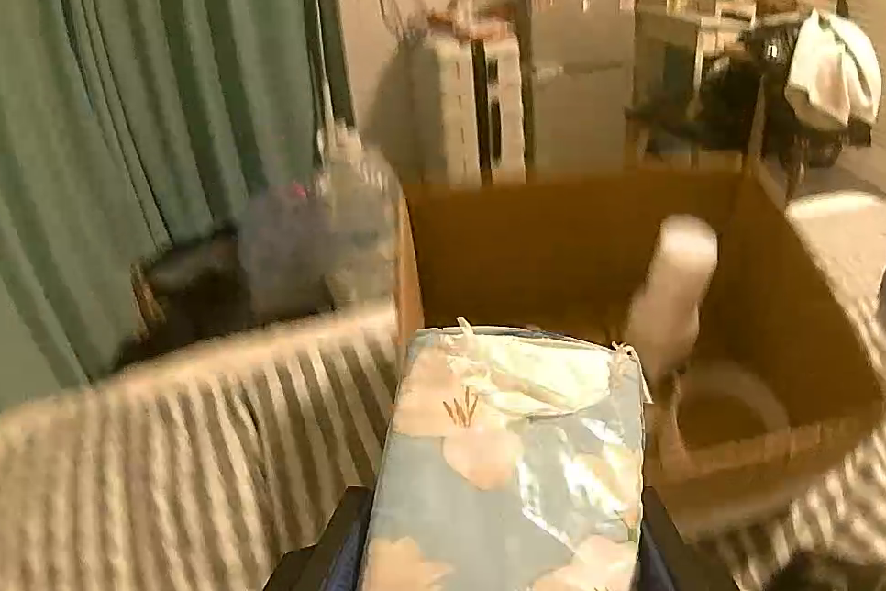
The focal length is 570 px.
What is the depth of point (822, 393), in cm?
23.2
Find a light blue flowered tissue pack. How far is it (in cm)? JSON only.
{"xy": [512, 509], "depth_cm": 9.1}
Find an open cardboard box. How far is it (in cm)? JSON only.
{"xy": [796, 317], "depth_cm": 25.0}
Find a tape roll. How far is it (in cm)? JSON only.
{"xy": [732, 399], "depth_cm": 29.7}
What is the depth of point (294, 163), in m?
1.794
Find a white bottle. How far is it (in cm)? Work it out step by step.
Pixel: (677, 298)
Endpoints: (634, 292), (699, 311)
Size in the image = √((699 - 634)² + (311 - 292)²) = 68 px
True size ≈ 3.5 cm
Depth = focal length × true size / size in the image = 570 × 3.5 / 68 = 29.3 cm
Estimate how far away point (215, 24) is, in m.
1.402
